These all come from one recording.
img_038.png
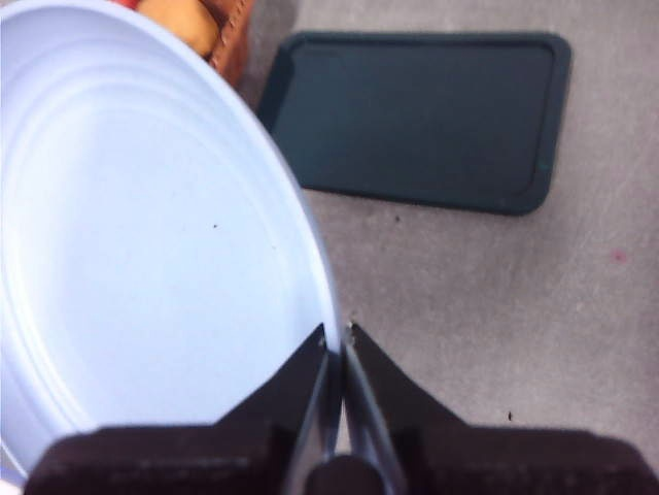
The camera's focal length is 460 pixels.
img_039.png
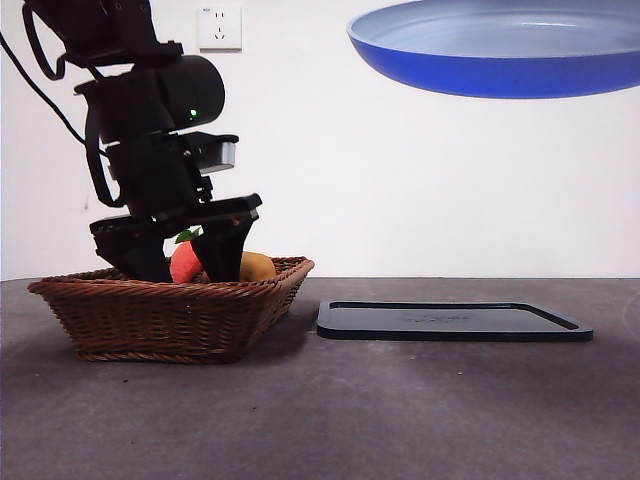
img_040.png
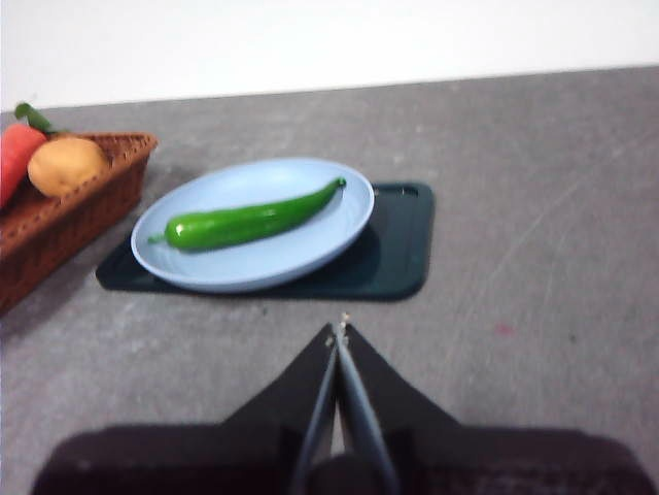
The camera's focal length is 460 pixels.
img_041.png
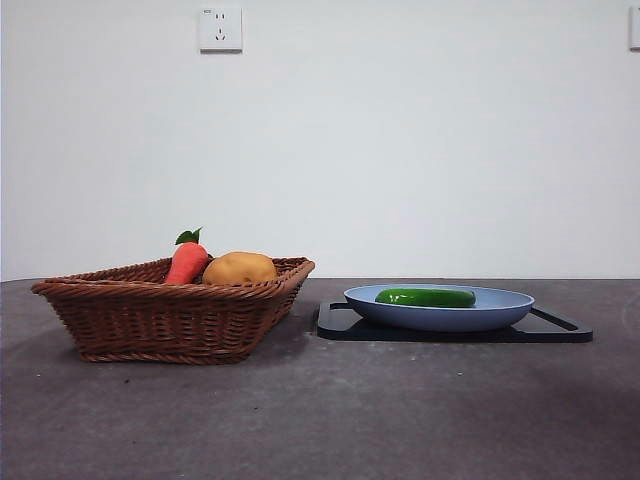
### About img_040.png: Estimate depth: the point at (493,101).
59.5 centimeters.

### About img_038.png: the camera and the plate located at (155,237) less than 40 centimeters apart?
Yes.

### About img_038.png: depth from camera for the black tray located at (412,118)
40.8 centimeters.

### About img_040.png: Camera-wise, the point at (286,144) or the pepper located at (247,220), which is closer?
The pepper located at (247,220).

